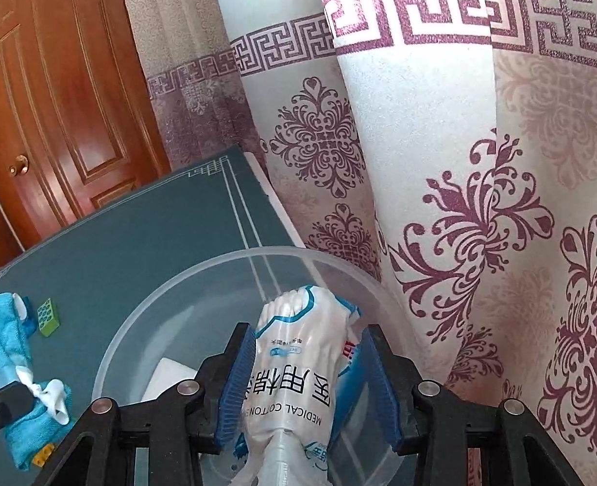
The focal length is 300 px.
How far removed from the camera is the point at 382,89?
3.61 inches

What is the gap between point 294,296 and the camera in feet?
0.521

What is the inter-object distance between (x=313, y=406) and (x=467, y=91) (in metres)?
0.131

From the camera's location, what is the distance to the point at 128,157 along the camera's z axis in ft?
2.774

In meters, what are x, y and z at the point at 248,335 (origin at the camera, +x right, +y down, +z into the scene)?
(-0.019, 0.036, 0.111)

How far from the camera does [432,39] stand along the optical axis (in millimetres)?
74

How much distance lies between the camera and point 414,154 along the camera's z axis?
9.9cm

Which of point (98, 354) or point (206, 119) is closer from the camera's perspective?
point (98, 354)

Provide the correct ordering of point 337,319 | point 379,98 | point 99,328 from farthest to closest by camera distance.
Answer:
point 99,328 → point 337,319 → point 379,98

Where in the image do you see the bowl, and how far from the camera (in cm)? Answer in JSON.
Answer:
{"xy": [145, 312], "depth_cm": 22.5}

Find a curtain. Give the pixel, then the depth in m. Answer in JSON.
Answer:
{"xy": [524, 239], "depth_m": 0.148}

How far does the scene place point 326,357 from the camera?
0.129 m

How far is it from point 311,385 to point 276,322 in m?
0.041

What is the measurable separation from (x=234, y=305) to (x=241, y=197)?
20.2cm

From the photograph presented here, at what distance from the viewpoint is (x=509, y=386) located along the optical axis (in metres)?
0.188

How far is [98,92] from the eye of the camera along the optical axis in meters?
0.700

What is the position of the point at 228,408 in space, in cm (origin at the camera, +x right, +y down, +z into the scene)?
(-2.1, 4.8, 7.6)

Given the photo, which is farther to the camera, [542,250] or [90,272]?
[90,272]

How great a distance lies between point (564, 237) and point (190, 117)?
0.611m
